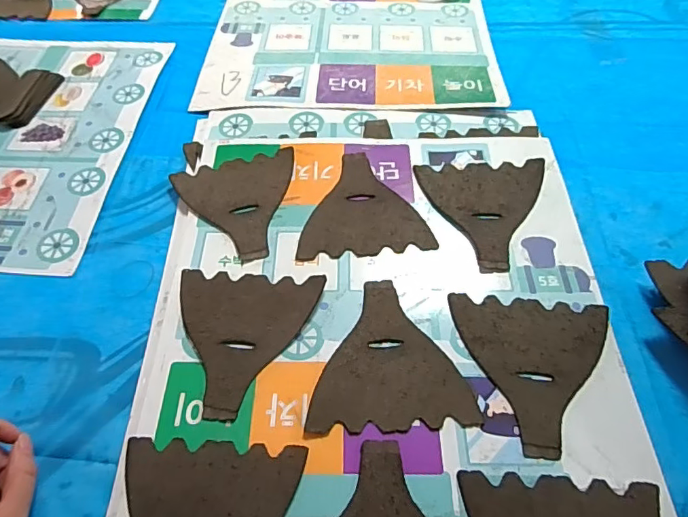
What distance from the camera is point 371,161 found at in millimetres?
531

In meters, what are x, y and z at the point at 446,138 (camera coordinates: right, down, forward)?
(0.114, -0.134, 0.550)

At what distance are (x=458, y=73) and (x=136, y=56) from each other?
0.426m

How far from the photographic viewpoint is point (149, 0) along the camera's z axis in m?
0.743

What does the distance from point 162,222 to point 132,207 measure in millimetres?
42

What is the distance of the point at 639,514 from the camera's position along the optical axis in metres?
0.339

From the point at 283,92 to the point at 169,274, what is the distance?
27.5 cm

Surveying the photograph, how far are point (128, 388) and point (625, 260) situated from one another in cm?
45.9

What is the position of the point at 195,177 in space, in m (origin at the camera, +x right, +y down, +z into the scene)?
(-0.159, -0.087, 0.523)

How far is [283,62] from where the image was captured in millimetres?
638

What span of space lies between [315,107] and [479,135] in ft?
0.633

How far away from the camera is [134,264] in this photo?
0.471m

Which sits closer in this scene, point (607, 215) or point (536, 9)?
point (607, 215)

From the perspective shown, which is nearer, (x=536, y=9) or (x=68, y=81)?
(x=68, y=81)

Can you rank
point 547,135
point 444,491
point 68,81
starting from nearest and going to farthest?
point 444,491 → point 547,135 → point 68,81

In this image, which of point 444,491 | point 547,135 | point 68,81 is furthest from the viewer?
point 68,81

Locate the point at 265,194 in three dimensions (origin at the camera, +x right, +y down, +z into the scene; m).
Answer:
(-0.081, -0.066, 0.506)

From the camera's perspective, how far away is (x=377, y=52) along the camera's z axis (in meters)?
0.653

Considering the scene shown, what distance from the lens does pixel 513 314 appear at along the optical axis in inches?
16.79

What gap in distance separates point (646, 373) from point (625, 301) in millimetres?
66

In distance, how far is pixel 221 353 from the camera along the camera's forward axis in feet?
1.334

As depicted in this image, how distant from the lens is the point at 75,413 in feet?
1.275

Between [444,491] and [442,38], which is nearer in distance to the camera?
[444,491]
